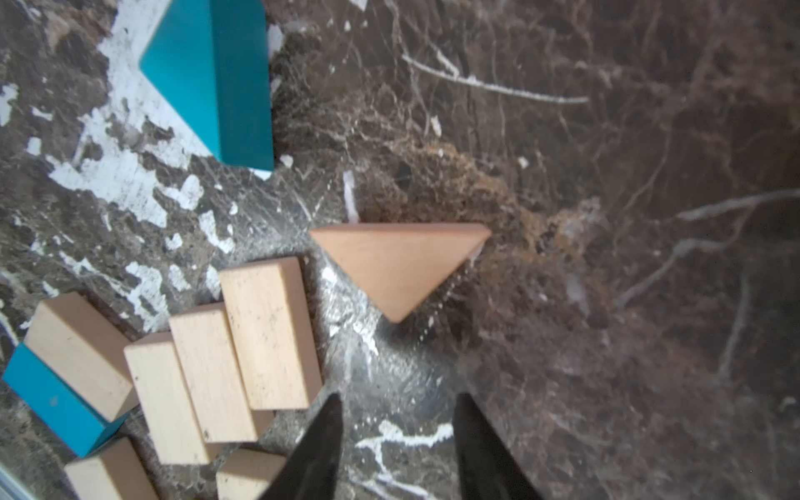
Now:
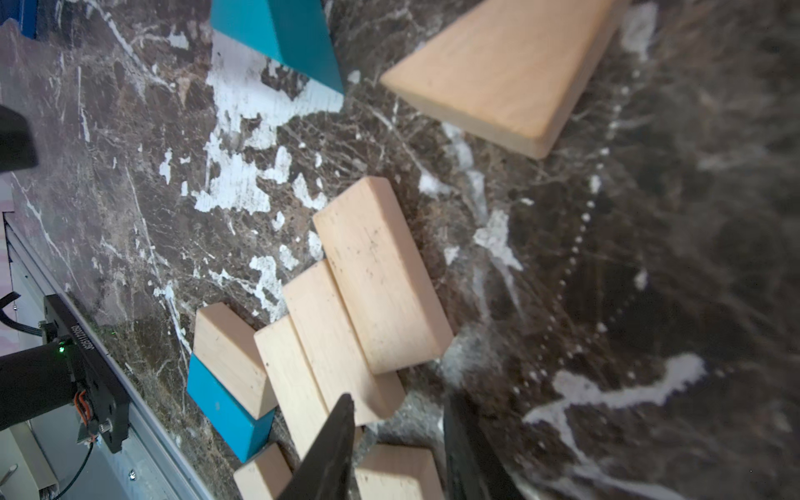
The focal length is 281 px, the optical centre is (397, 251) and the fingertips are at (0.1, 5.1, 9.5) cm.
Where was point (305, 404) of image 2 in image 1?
[176, 418]
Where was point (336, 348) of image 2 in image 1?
[220, 383]
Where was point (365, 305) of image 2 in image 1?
[255, 359]
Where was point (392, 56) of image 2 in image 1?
[324, 166]
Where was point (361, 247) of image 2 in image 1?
[262, 315]
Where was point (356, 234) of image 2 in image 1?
[260, 304]
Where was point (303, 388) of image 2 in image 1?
[177, 406]
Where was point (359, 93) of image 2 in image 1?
[288, 177]
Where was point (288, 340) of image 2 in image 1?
[168, 364]
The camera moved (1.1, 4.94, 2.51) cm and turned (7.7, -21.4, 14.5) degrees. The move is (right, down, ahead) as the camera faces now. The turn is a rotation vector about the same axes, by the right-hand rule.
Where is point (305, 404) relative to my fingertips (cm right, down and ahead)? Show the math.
In image 1: (176, 418)
Lens distortion: small
With the camera's turn undone = (176, 418) rotated by (-7.7, 21.4, -14.5) degrees = (345, 474)
Shift in y = 474 - 404 = 70 px
Pixels from centre = 474 - 251 = 223 px
Depth = (focal length * move down - pixels from centre * move ahead) / shift = (281 * 4.94 - 223 * 2.51) / 70 = (1388.14 - 559.73) / 70 = 828.41 / 70 = 11.8 cm
Right of the camera ~ -3.9 cm
Down from the camera ~ 6.0 cm
From the fingertips = (right, down, depth) - fingertips = (-3.9, 6.0, 11.8) - (0.1, 5.1, 9.5) = (-4.0, 0.9, 2.3) cm
Is that point where the fingertips would close? no
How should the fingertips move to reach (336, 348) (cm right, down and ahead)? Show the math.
In image 1: (220, 383)
Lens distortion: small
With the camera's turn undone = (220, 383) rotated by (-7.7, 21.4, -14.5) degrees = (374, 438)
Shift in y = 438 - 348 = 90 px
Pixels from centre = 438 - 251 = 187 px
Depth = (focal length * move down - pixels from centre * move ahead) / shift = (281 * 4.94 - 187 * 2.51) / 90 = (1388.14 - 469.37) / 90 = 918.77 / 90 = 10.2 cm
Right of the camera ~ -2.2 cm
Down from the camera ~ 3.3 cm
From the fingertips = (right, down, depth) - fingertips = (-2.2, 3.3, 10.2) - (0.1, 5.1, 9.5) = (-2.3, -1.8, 0.7) cm
Is that point where the fingertips would close? maybe
